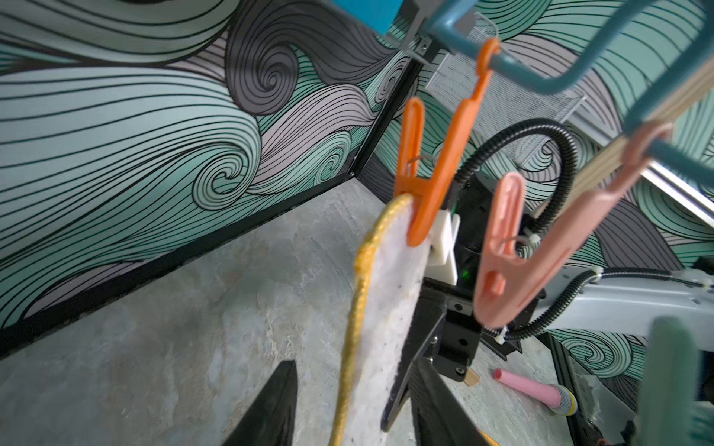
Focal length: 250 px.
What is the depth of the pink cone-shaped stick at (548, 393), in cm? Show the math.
Actual span ≈ 15.5 cm
Edge pixels: (503, 368), (576, 408)
Span in the image = sqrt((576 - 503)^2 + (408 - 368)^2) = 83 px
Depth = focal length * actual span / span in the image = 250 * 15.5 / 83 = 46.7 cm
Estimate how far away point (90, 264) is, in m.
0.276
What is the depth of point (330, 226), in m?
0.559
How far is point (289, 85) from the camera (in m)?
0.365
